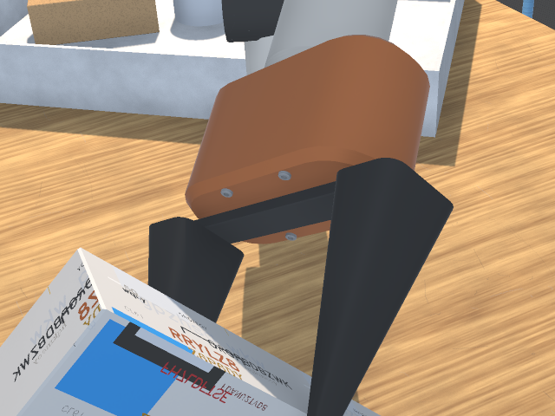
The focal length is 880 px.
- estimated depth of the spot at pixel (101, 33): 45.3 inches
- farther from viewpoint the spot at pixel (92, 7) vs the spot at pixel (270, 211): the spot at pixel (92, 7)
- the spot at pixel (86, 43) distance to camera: 45.1 inches
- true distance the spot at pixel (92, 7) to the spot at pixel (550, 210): 25.3 inches
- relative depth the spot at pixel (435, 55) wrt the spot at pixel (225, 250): 26.4 inches
